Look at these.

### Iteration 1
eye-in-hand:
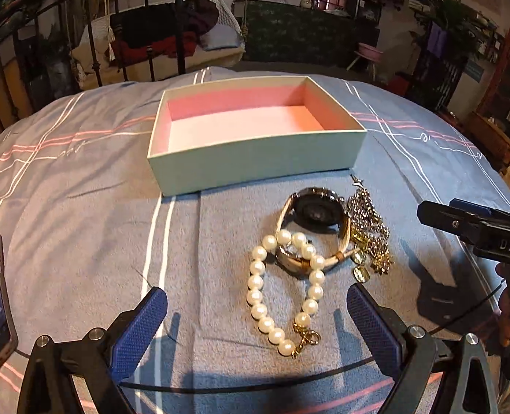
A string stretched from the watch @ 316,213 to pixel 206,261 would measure 8.8 cm.
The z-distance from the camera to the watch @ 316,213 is 16.4 cm.

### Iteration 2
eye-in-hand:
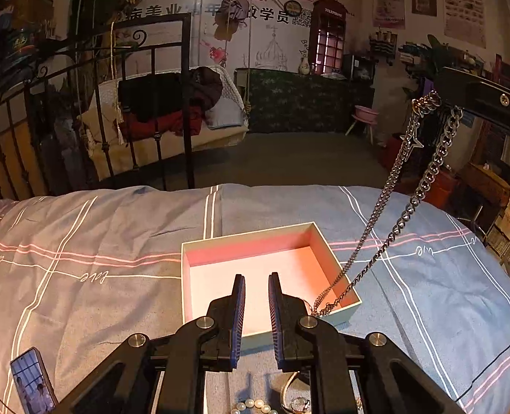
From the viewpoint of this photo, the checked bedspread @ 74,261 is 30.3 cm away.
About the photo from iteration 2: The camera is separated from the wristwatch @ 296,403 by 16.6 cm.

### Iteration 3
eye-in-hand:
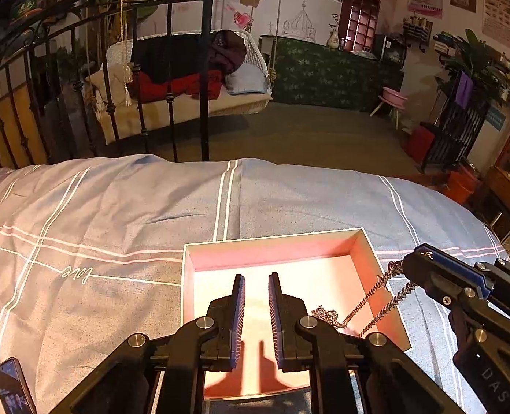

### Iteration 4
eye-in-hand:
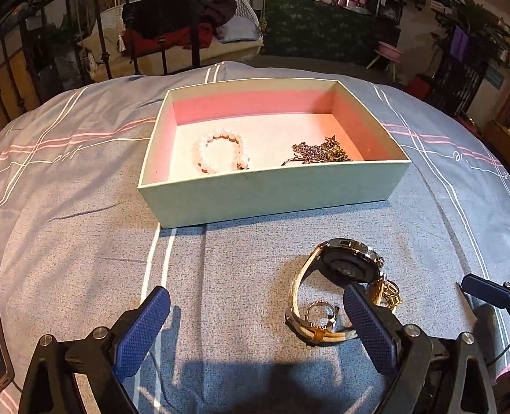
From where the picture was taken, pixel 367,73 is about 204.8 cm away.
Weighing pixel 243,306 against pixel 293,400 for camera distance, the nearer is pixel 293,400.
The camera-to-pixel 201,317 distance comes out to 12.3 cm.
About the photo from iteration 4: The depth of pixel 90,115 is 28.2 cm.

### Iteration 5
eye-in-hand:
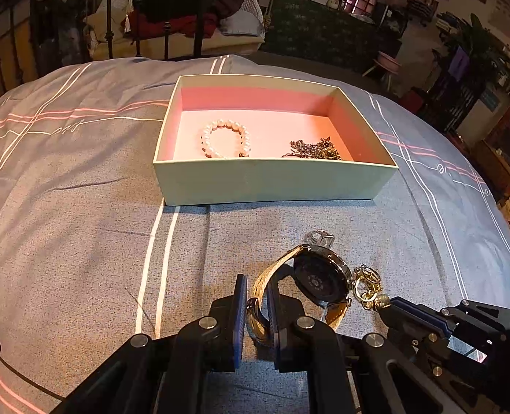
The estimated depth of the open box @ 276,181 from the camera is 16.8 cm.
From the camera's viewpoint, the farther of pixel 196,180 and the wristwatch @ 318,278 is pixel 196,180.

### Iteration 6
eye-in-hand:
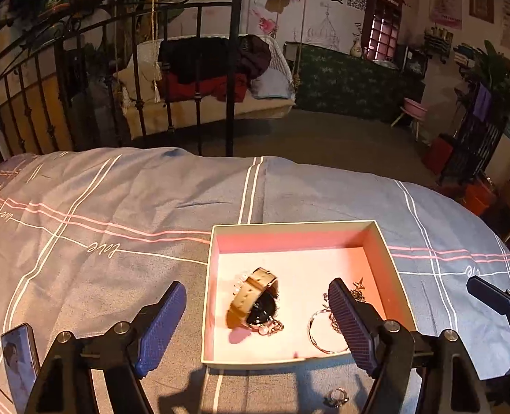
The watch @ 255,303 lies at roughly 19.7 cm from the camera.
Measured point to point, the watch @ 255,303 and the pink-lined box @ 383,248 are 15.9 cm apart.
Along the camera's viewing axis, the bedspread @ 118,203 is 32.9 cm out.
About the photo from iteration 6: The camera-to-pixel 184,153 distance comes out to 47.8 cm.
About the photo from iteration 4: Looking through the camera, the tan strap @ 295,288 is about 11.8 cm away.
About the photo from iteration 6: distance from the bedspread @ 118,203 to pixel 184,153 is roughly 20.0 cm
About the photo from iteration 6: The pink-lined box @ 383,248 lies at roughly 23.0 cm from the camera.
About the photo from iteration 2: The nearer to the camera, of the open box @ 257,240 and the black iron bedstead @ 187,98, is the open box.
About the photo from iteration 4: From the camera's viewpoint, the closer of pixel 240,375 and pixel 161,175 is pixel 240,375.
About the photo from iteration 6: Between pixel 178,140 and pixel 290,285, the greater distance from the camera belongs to pixel 178,140.
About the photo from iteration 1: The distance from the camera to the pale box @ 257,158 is 19.1 cm.
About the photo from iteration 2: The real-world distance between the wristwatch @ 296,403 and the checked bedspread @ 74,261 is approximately 41.2 cm.
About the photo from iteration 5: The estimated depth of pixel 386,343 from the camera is 5.8 cm.
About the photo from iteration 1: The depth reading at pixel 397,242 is 17.2 cm.
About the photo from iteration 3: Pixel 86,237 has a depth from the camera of 26.4 cm.
